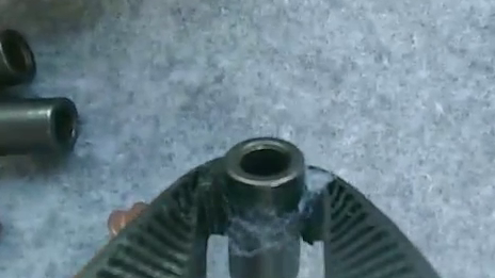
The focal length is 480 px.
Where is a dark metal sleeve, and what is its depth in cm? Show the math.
Pixel: (20, 127)
Edges: (23, 100), (26, 153)
Size in the image = sqrt((26 - 23)**2 + (153 - 100)**2) = 53 px
Actual size ~ 1.6 cm
Distance = focal length * actual size / size in the image = 480 * 1.6 / 53 = 14.5 cm
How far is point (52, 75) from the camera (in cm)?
16.7
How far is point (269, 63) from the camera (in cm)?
16.4
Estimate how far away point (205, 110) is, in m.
0.16
